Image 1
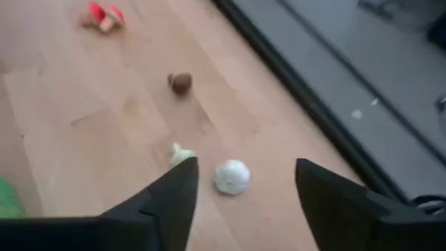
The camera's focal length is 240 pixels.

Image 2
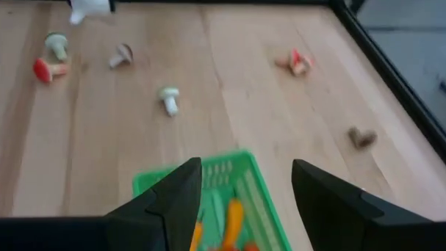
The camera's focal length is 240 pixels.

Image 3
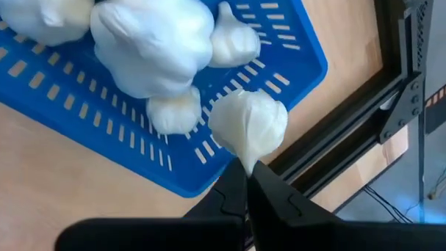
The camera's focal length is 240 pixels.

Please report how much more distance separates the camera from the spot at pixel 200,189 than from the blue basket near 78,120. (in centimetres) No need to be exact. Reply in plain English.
Just about 4 centimetres.
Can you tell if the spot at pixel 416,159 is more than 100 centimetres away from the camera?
yes
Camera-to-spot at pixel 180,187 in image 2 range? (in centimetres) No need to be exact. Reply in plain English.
8 centimetres from the camera.
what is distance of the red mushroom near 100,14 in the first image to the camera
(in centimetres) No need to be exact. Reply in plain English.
It's about 32 centimetres away.
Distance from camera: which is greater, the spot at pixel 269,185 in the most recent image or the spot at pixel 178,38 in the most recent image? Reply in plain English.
That's the spot at pixel 178,38 in the most recent image.
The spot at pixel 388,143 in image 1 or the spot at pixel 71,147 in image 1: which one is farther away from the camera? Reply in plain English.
The spot at pixel 388,143 in image 1 is further away.
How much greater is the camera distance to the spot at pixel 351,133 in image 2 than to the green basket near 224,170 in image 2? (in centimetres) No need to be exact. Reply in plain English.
The spot at pixel 351,133 in image 2 is farther by 9 centimetres.
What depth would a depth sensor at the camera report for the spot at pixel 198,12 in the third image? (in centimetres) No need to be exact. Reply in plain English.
Close to 11 centimetres.
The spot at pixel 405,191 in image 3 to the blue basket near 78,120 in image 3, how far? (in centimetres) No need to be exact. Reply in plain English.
Approximately 344 centimetres.
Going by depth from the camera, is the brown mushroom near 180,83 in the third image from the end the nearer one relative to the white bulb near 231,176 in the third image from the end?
no
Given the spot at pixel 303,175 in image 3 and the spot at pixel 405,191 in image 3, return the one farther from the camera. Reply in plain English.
The spot at pixel 405,191 in image 3, it's more distant.
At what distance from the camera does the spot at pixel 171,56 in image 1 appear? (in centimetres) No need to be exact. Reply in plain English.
Depth: 33 centimetres.
